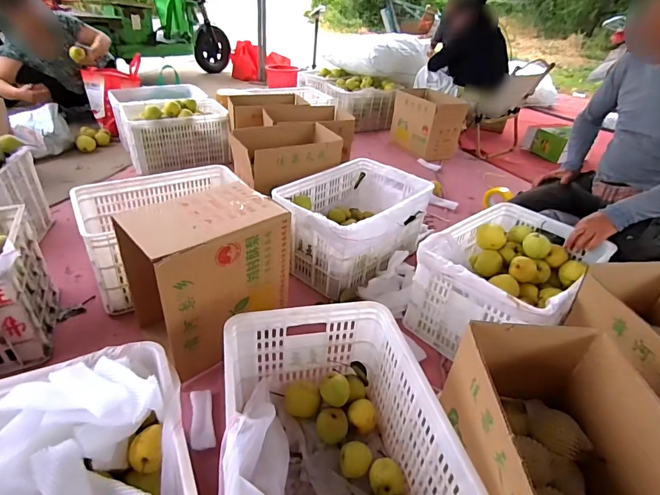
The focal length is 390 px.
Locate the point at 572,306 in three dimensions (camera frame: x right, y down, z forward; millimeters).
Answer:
(592, 145, 978)

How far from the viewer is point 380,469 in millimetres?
775

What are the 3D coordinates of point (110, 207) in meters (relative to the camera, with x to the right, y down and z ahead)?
(-0.758, -0.139, 1.291)

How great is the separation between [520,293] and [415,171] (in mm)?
1226

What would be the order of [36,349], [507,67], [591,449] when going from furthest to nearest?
[507,67]
[36,349]
[591,449]

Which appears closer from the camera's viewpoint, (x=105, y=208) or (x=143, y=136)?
(x=105, y=208)

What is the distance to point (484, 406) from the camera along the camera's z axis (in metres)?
0.636

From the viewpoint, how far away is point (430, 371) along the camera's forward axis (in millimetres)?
1111

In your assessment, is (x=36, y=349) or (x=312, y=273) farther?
(x=312, y=273)

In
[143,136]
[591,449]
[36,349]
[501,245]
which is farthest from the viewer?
[143,136]

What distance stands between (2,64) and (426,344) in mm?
2583

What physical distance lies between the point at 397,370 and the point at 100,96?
239.9 cm

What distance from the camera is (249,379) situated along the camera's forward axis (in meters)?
0.900

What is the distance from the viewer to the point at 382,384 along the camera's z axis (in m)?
0.887

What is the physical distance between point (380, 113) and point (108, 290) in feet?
7.311

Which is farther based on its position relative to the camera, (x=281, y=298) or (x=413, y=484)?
(x=281, y=298)

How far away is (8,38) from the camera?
74.63 inches

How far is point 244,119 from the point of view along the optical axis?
1.901 metres

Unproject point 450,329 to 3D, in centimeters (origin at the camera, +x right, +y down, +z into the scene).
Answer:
(32.9, 22.4, 108.1)

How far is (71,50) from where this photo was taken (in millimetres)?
1989

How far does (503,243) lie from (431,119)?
1.335 meters

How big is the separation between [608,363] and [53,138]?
2.495 metres

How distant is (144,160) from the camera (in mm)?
1891
